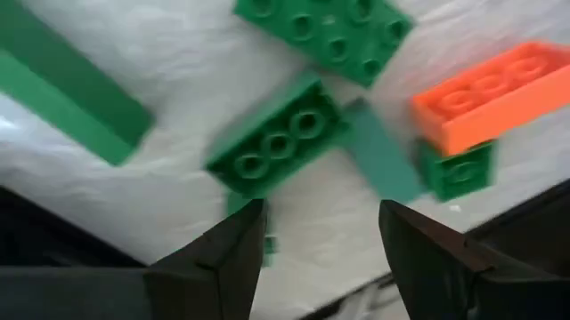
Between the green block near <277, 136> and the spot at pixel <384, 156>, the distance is 60 mm.
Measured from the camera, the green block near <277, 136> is 131 mm away.
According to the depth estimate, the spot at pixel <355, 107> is 151 mm from the camera.
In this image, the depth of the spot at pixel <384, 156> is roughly 153 mm.
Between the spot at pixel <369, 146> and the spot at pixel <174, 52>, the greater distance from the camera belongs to the spot at pixel <369, 146>.
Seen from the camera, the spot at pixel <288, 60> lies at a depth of 136 mm.
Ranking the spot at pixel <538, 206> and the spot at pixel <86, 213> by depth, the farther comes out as the spot at pixel <538, 206>.
